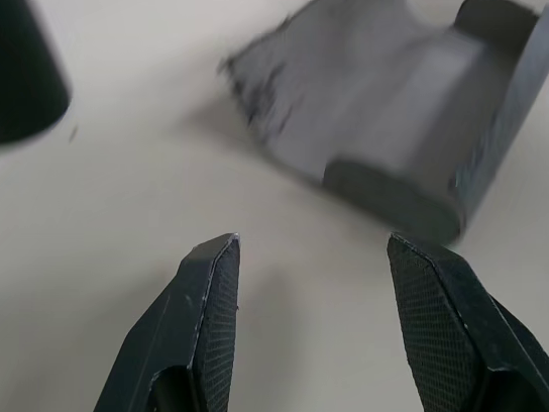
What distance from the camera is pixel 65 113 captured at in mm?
204

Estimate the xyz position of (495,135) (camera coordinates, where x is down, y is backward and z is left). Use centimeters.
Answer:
(-2.7, -15.2, -8.5)

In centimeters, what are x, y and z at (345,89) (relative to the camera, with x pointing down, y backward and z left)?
(-6.1, -20.9, -3.7)

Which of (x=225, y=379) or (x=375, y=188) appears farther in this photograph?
(x=375, y=188)

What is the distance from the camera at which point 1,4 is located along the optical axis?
15.7cm

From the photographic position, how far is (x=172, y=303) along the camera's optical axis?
6.9 cm

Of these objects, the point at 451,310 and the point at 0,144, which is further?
the point at 0,144

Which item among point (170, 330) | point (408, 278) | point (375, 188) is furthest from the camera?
point (375, 188)

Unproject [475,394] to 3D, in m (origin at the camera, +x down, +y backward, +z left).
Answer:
(0.029, -0.060, -0.031)

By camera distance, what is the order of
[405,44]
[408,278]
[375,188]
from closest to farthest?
[408,278] → [375,188] → [405,44]

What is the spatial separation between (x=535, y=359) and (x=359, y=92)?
0.566 feet

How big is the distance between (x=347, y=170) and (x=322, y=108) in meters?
0.06

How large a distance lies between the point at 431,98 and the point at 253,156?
0.10 metres

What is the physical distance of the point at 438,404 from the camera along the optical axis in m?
0.07

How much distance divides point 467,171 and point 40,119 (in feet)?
0.64

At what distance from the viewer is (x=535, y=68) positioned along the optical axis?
178 millimetres

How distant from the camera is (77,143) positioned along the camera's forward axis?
0.628 ft

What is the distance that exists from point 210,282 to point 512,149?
17.0cm

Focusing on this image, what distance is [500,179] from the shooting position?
172 millimetres

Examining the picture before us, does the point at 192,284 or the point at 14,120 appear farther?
the point at 14,120

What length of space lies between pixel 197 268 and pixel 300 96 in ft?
0.46

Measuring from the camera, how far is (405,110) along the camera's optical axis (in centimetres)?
20.3

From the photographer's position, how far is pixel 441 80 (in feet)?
0.71
